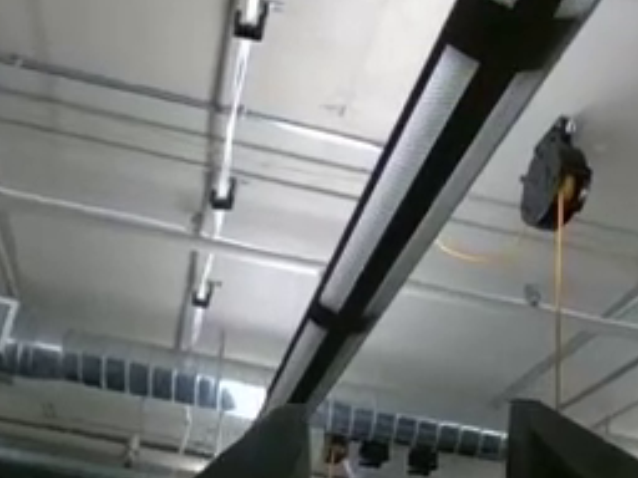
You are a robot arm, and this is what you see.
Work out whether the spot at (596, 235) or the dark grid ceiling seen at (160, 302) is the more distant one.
I don't see a dark grid ceiling.

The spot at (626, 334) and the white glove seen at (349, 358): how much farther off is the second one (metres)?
I'd need a view that shows the white glove, and this one doesn't.

